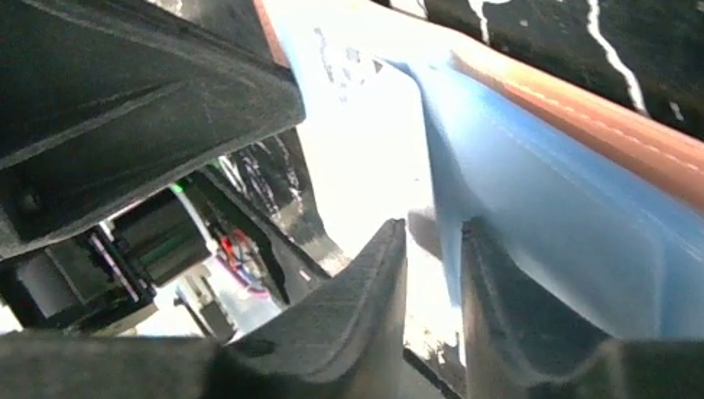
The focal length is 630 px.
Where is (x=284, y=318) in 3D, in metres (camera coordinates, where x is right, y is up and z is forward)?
(-0.009, -0.016, 0.089)

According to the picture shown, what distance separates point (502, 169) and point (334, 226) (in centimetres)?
11.3

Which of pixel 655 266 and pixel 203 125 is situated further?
pixel 203 125

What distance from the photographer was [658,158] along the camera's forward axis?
86 mm

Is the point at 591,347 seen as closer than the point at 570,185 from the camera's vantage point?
Yes

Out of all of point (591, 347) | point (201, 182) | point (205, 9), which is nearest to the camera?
point (591, 347)

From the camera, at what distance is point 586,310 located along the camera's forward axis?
0.386 ft

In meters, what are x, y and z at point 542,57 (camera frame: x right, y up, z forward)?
(0.031, 0.023, 0.098)

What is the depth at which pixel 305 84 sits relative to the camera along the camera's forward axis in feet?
0.577

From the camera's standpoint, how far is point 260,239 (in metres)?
0.412

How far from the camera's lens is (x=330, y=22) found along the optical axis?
0.145m

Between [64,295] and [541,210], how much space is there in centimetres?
37.2

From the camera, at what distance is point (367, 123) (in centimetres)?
15.5

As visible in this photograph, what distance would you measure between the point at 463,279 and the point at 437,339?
0.120 metres

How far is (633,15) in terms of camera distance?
0.258ft

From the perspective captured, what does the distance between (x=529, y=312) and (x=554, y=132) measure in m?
0.031

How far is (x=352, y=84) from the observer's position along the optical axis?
15.1 cm

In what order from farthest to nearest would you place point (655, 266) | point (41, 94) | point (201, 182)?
point (201, 182) > point (41, 94) > point (655, 266)

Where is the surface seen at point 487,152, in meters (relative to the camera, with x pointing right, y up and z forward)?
(0.026, 0.009, 0.118)

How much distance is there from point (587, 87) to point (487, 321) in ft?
0.131

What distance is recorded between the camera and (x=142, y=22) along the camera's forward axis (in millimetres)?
156

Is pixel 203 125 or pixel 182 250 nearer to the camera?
pixel 203 125
